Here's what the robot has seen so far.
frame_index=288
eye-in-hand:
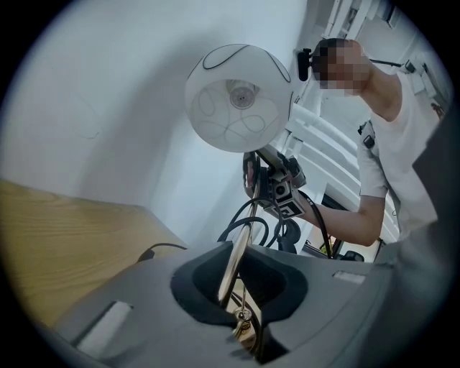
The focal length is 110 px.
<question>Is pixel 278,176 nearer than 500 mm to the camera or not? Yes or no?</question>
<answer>Yes.</answer>
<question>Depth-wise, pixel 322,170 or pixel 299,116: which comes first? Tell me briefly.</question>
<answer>Pixel 299,116 sits closer.</answer>
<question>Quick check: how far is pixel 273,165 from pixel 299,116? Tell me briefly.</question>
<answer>My estimate is 1166 mm.</answer>
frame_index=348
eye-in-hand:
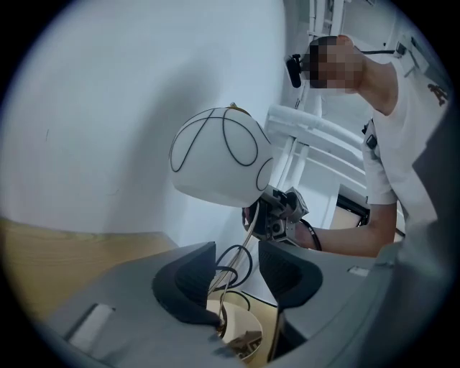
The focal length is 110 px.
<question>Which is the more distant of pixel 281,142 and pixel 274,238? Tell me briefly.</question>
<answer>Pixel 281,142 is more distant.</answer>
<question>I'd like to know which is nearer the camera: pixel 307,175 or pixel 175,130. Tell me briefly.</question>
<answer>Closer: pixel 175,130</answer>
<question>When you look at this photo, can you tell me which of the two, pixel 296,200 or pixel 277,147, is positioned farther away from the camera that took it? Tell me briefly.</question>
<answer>The more distant is pixel 277,147.</answer>
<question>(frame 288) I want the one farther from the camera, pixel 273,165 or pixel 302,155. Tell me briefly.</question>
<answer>It's pixel 302,155.</answer>
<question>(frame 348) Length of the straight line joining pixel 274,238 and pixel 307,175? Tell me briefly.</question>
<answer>Looks like 1403 mm.</answer>
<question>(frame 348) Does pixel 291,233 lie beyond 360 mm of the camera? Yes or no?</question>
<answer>No.</answer>
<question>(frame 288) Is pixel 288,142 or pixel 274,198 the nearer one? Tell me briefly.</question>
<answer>Pretty sure it's pixel 274,198.</answer>
